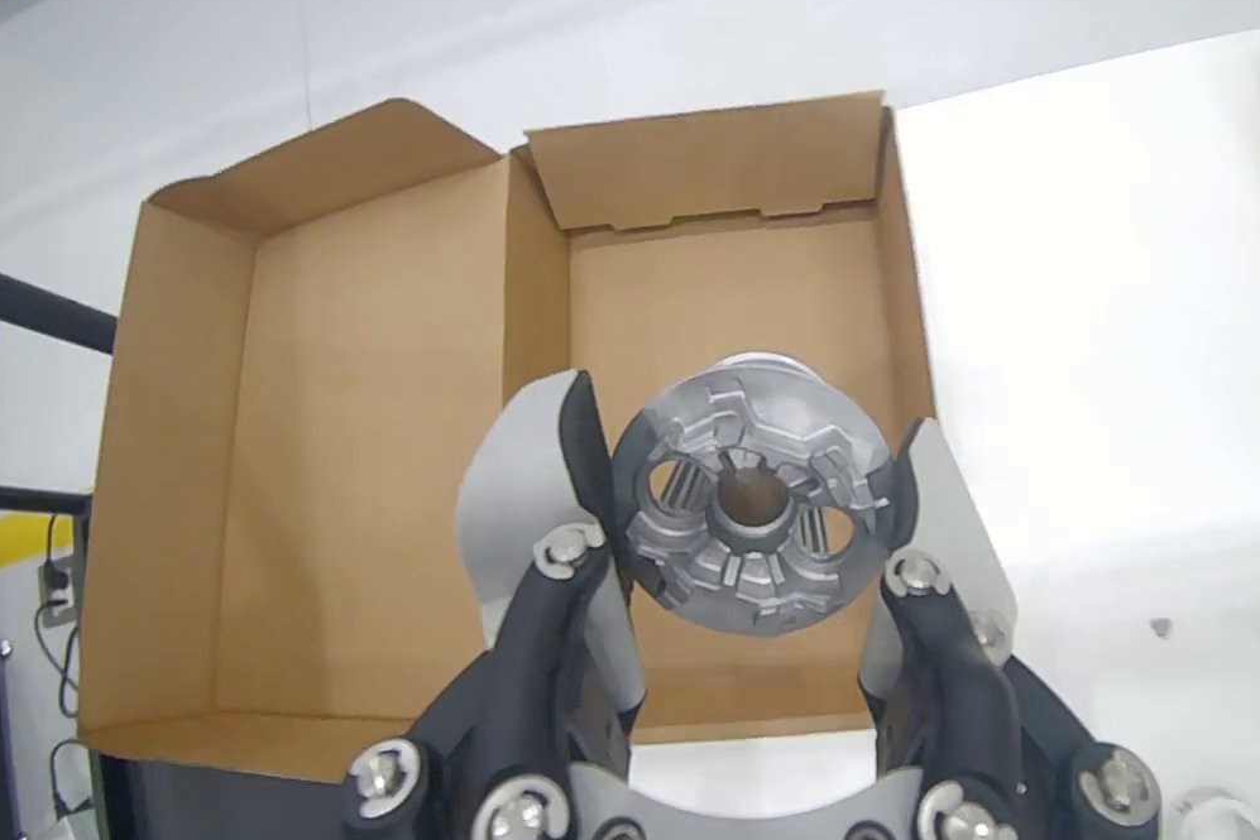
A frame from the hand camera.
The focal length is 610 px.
A grasp on the grey toothed hub requires a jaw opening of about 5.5 cm.
